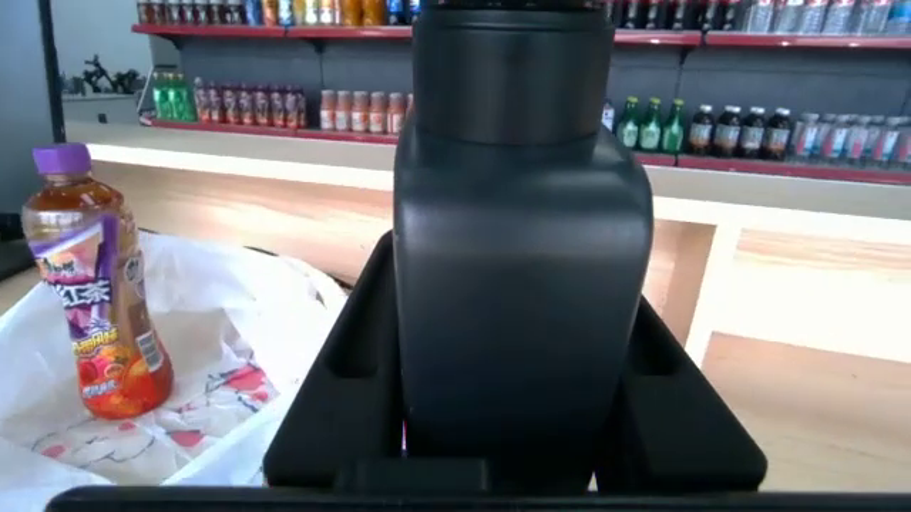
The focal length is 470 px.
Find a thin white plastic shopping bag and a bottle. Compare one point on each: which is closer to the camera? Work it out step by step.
Thin white plastic shopping bag: at (245, 305), depth ~ 46.7 cm
Bottle: at (77, 218), depth ~ 31.5 cm
Comparison: 31.5 < 46.7
Closer to the camera: bottle
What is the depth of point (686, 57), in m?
1.688
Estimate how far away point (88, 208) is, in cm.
32.0
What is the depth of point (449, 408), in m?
0.077
